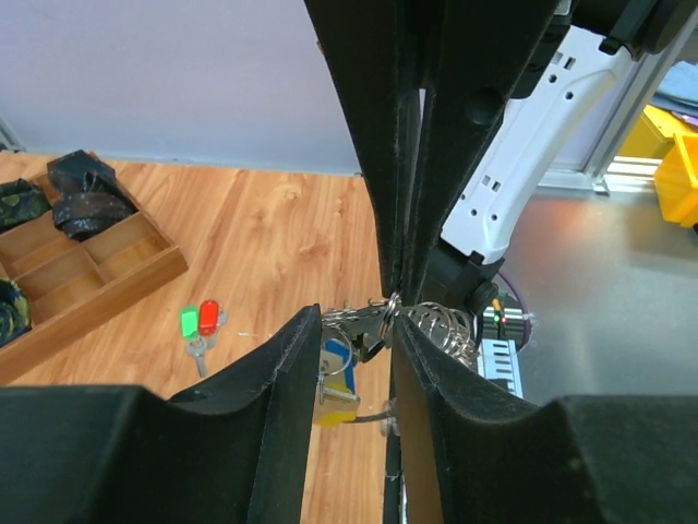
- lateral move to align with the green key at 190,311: left by 209 mm
